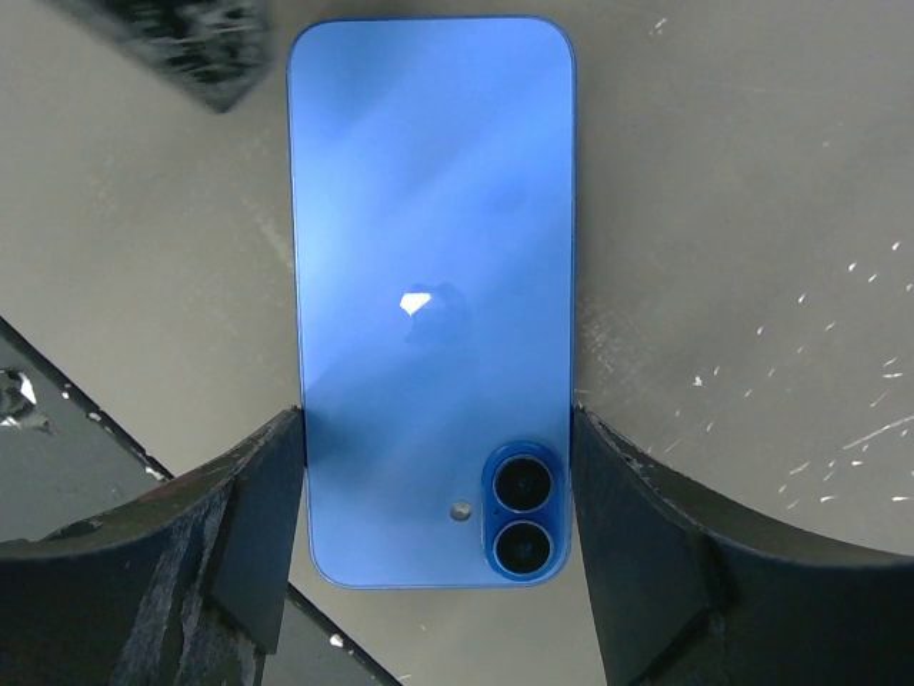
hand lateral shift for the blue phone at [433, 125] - Left: 0.2cm
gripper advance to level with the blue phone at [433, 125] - 4.8cm
